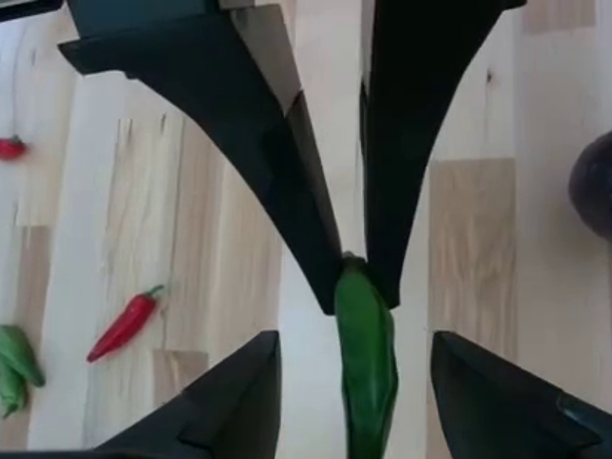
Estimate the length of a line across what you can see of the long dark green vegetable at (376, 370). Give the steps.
Actual size ~ 1.1 cm
Edge pixels: (344, 373), (396, 369)
Apparent size = sqrt((396 - 344)**2 + (373 - 369)**2) = 52 px
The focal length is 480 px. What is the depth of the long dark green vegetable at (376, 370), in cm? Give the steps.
Distance from the camera = focal length * actual size / apparent size = 480 * 1.1 / 52 = 10.2 cm
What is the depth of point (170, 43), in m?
0.074
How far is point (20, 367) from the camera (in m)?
0.322
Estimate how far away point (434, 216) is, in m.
0.272
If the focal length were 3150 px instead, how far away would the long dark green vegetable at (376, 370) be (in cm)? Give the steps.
Distance from the camera = focal length * actual size / apparent size = 3150 * 1.1 / 52 = 66.6 cm
